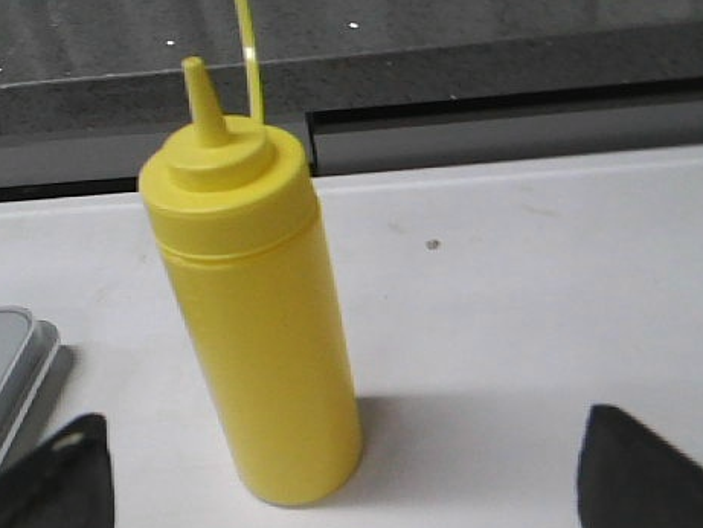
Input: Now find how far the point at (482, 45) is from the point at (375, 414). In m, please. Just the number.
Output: 0.251
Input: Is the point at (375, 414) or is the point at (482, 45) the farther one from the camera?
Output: point at (482, 45)
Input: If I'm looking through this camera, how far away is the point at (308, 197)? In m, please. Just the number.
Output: 0.266
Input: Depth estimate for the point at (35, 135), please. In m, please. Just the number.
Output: 0.559
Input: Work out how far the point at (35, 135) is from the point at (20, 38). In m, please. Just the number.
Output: 0.087
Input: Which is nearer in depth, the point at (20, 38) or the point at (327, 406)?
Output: point at (327, 406)
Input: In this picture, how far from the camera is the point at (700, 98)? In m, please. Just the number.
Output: 0.524
